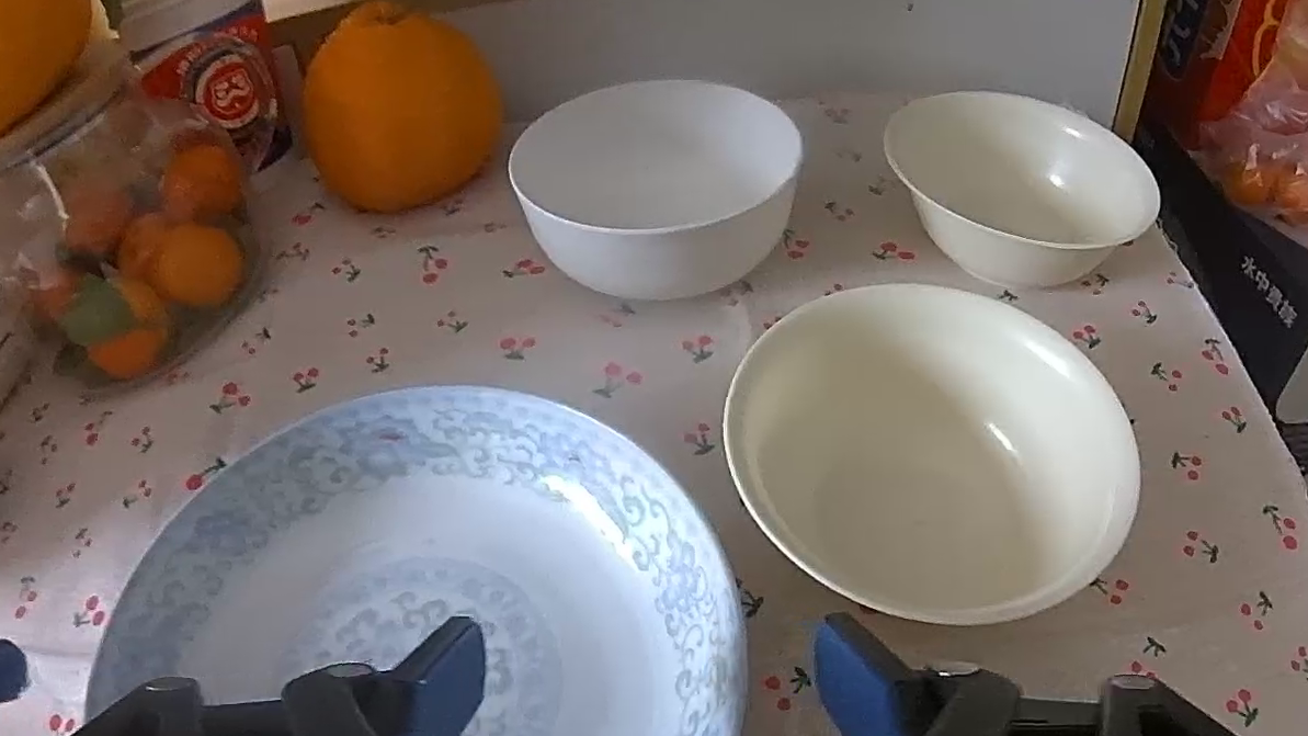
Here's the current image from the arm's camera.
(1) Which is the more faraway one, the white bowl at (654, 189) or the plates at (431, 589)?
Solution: the white bowl
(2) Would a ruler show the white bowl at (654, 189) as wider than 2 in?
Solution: yep
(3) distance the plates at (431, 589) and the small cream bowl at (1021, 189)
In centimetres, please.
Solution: around 29.1 cm
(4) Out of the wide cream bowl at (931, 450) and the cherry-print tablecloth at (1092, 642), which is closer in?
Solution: the cherry-print tablecloth
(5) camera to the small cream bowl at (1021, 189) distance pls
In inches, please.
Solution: around 12.8 in
